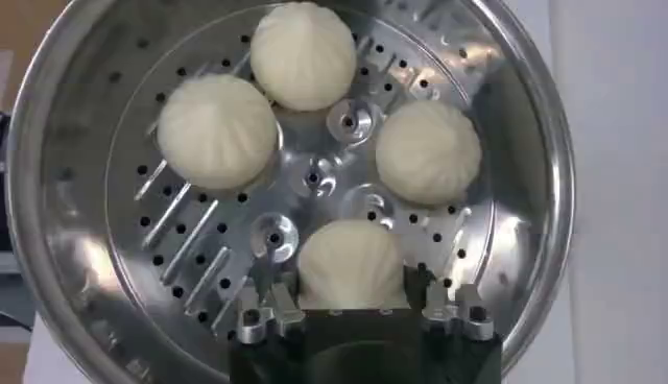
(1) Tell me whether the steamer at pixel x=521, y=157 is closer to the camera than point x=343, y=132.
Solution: yes
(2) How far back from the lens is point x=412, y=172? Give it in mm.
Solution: 224 mm
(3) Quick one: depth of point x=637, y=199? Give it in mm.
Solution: 347 mm
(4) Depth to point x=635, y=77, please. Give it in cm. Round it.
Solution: 35 cm
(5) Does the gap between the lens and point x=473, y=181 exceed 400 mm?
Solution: no
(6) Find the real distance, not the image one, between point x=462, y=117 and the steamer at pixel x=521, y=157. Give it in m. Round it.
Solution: 0.04 m
